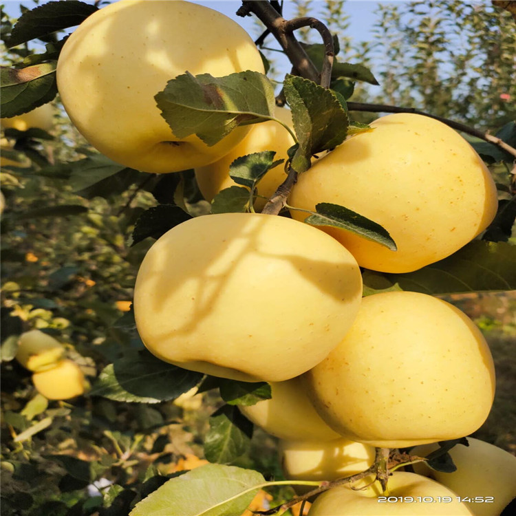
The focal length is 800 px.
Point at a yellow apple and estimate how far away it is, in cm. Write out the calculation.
Position in the image: (245, 296)
Endpoints: (135, 298), (360, 294)
Apparent size = sqrt((360 - 135)^2 + (298 - 294)^2) = 225 px
Physical size ≈ 8.4 cm
Depth = focal length * physical size / apparent size = 800 * 8.4 / 225 = 29.9 cm
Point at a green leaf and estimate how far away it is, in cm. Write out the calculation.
Position in the image: (215, 103)
Endpoints: (161, 110), (272, 96)
Apparent size = sqrt((272 - 161)^2 + (110 - 96)^2) = 112 px
Physical size ≈ 4.2 cm
Depth = focal length * physical size / apparent size = 800 * 4.2 / 112 = 30.0 cm
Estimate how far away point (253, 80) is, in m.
0.310
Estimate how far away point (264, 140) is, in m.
0.372
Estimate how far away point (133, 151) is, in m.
0.338
